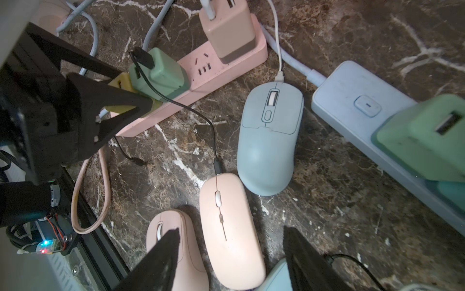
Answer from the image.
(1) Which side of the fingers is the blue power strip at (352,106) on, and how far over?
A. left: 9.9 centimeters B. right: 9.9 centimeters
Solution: B
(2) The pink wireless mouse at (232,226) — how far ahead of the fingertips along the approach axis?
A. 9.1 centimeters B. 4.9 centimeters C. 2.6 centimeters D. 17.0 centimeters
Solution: B
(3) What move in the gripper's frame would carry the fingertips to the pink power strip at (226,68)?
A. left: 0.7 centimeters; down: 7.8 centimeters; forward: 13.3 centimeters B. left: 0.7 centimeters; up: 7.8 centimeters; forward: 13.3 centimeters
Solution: B
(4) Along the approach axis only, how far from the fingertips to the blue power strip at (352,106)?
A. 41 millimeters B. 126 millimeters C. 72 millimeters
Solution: C
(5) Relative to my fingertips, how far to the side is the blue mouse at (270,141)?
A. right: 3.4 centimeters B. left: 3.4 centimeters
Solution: A
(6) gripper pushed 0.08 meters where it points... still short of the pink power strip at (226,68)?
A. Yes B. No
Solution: A
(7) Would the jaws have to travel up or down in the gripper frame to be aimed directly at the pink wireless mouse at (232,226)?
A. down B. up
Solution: A
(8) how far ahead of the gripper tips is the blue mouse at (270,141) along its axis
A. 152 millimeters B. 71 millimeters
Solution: B
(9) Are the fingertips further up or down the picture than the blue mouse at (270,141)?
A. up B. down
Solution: B
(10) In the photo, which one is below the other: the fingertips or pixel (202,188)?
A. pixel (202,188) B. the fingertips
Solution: B
